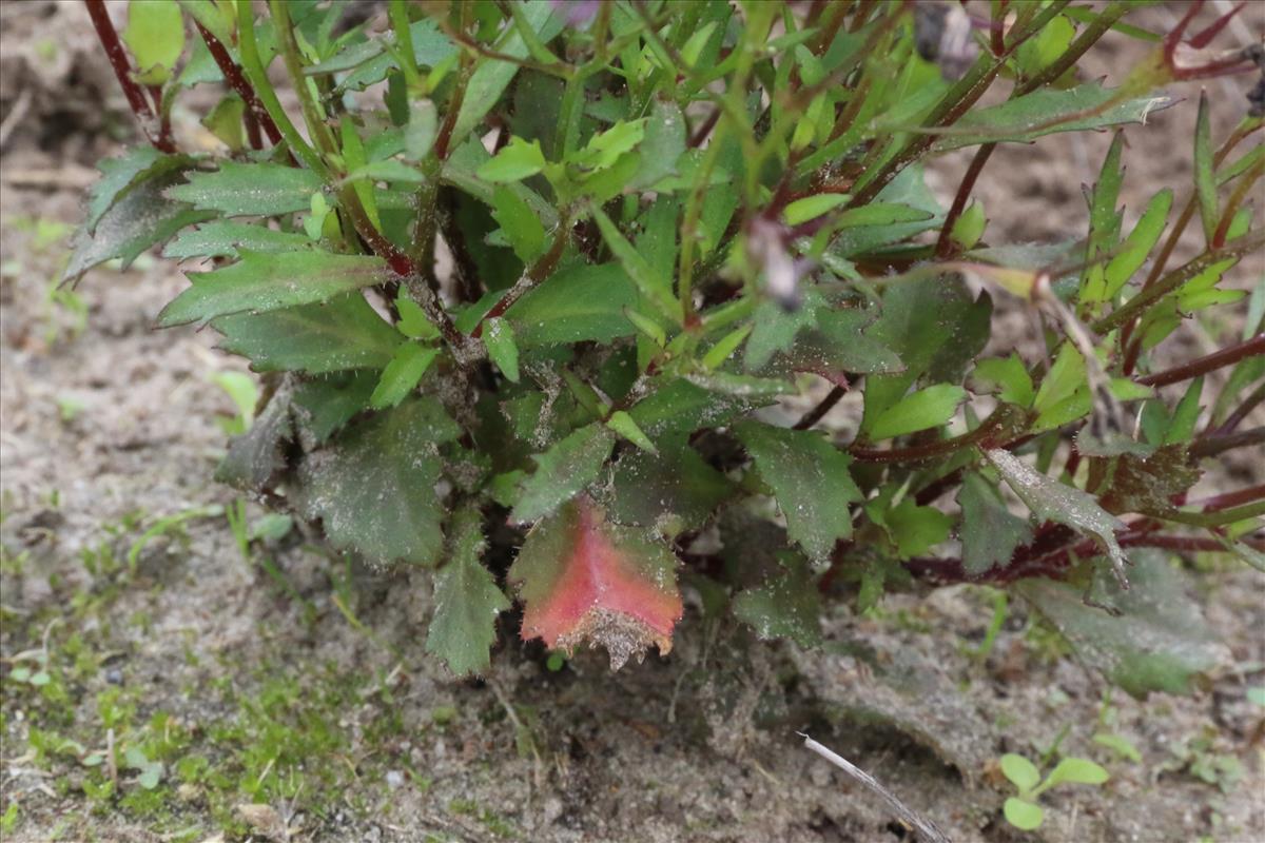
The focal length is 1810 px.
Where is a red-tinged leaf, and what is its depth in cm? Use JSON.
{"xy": [596, 585], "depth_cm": 31.4}
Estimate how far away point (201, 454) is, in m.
0.456
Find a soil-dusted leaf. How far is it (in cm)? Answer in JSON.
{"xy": [1046, 113], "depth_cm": 30.1}
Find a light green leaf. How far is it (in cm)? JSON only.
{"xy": [272, 283], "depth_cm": 29.3}
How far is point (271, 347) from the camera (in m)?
0.320
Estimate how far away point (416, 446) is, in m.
0.336
